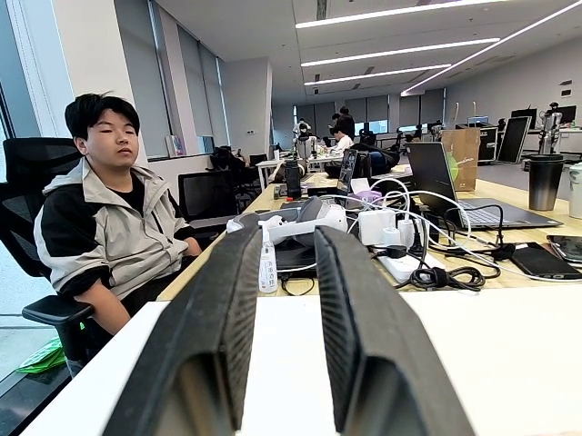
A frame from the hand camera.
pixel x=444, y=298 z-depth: 0.453 m.
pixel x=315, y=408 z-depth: 0.290 m.
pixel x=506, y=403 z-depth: 0.272 m.
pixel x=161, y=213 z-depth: 1.065 m.
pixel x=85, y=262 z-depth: 0.799 m.
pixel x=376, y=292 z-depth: 0.063 m.
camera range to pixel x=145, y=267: 0.949 m.
